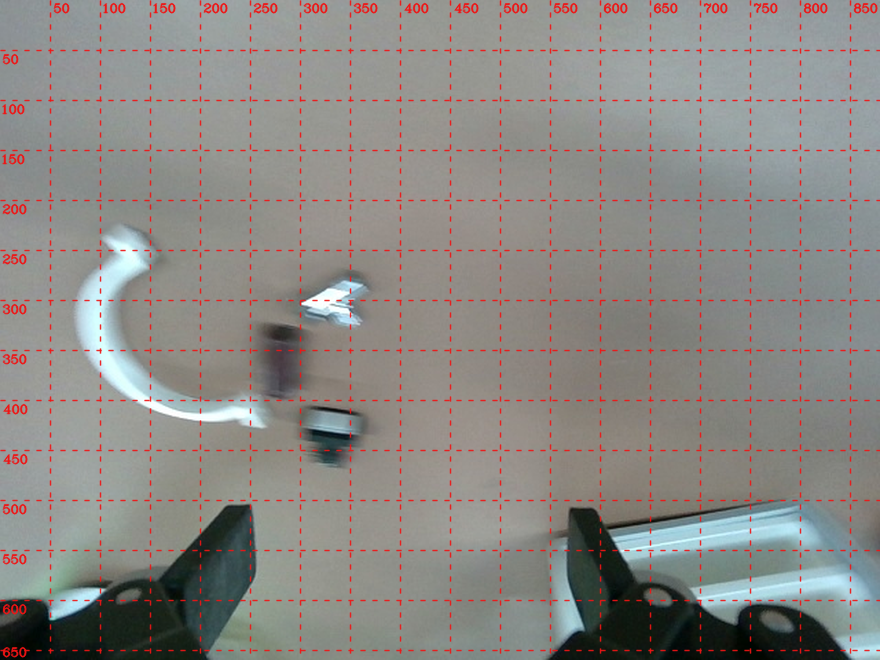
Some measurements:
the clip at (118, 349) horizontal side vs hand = left
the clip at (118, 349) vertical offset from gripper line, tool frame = up by 2 cm
